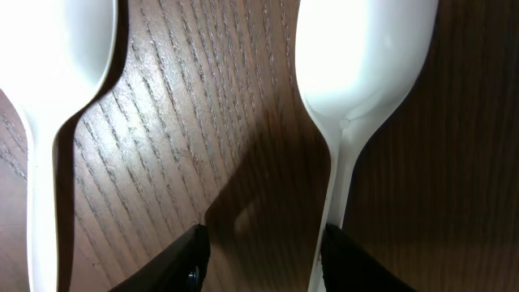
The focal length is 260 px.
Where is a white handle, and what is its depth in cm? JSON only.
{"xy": [42, 235], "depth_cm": 10.2}
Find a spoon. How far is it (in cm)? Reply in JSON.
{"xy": [57, 32], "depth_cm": 6.7}
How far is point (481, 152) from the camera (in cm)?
8.1
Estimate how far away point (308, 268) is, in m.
0.104
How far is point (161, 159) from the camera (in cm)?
8.7
